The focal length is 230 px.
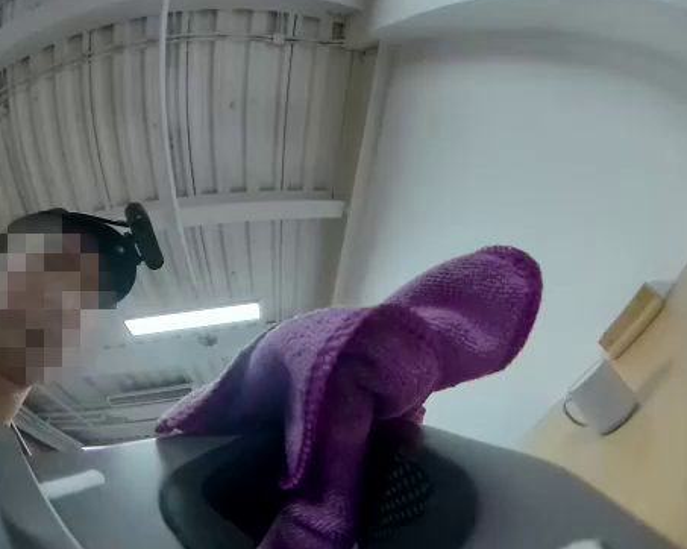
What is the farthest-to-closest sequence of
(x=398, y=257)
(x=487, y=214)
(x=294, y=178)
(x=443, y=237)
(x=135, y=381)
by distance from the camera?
(x=135, y=381) → (x=294, y=178) → (x=398, y=257) → (x=443, y=237) → (x=487, y=214)

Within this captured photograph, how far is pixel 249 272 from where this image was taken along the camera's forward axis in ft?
7.271

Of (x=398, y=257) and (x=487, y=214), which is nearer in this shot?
(x=487, y=214)

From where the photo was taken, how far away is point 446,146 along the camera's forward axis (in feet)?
3.536

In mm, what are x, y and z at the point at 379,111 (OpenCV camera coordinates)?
(260, -1134, 1442)

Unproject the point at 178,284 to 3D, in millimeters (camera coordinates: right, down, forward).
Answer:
(-1623, 64, 1948)

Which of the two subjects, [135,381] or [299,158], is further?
[135,381]

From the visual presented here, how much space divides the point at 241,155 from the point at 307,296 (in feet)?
5.505

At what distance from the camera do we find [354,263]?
6.903 feet

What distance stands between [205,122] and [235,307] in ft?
4.634

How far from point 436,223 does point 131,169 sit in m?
2.127

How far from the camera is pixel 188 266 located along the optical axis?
1.521 meters

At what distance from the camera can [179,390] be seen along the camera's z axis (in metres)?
2.700

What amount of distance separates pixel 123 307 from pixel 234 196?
169.7cm

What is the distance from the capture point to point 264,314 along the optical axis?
2635mm

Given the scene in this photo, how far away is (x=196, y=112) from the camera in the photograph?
4.190 feet

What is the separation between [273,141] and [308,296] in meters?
1.712

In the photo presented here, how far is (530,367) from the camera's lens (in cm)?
78.1

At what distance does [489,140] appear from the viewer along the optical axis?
0.865 meters

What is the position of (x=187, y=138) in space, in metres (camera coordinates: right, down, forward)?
(-1.097, -1.010, 1.346)

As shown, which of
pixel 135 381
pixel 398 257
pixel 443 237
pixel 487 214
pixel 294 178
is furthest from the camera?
pixel 135 381

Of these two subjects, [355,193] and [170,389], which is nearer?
[355,193]

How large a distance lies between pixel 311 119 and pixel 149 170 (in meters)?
1.289
